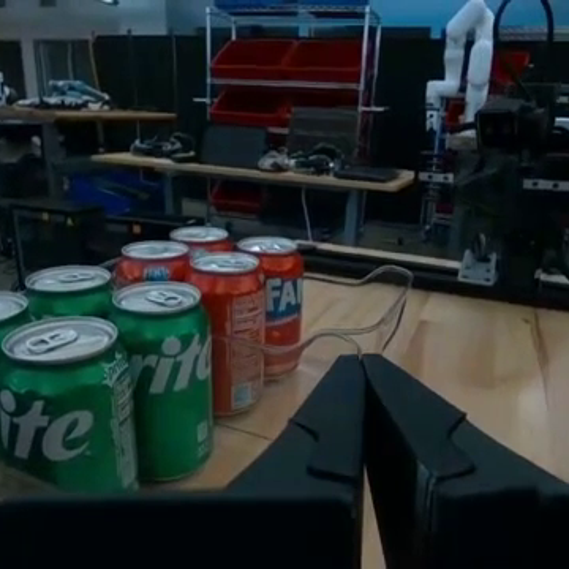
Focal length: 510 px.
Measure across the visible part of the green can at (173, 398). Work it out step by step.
Actual size ≈ 13.2 cm
Endpoints: (153, 283), (187, 474)
Apparent size = √((187 − 153)² + (474 − 283)²) = 194 px
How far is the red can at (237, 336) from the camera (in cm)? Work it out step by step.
Actual size ≈ 13.0 cm
Endpoints: (222, 252), (250, 406)
Apparent size = √((250 − 222)² + (406 − 252)²) = 157 px
Depth = focal length × actual size / apparent size = 510 × 13.0 / 157 = 42.2 cm
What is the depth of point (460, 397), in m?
0.475
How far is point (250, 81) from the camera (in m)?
3.623
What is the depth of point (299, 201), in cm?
355.8
